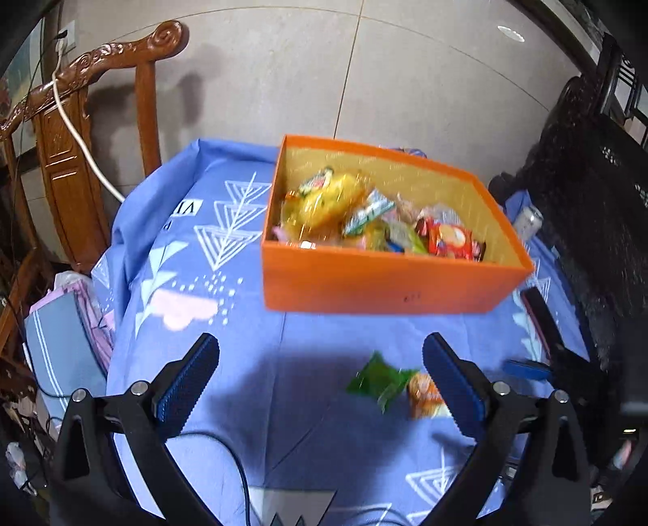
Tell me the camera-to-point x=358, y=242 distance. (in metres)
about 0.264 m
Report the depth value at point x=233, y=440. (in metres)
about 0.187 m
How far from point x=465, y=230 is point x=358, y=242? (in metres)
about 0.193 m
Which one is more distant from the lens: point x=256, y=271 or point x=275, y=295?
point x=256, y=271
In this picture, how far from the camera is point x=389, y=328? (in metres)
about 0.288 m
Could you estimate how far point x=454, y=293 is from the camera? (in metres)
about 0.260 m
